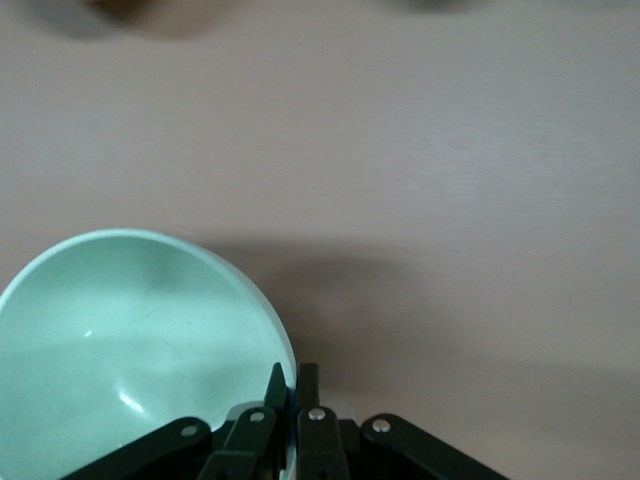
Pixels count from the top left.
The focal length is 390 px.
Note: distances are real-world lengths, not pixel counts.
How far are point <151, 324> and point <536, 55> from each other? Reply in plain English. The actual distance between point <151, 324> and point <536, 55> is close to 0.249 m.
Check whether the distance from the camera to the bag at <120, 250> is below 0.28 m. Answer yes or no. I don't see any bag in this image.
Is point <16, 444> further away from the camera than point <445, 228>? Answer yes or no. No.
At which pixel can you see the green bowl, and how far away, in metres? <130, 340>, 0.187 m
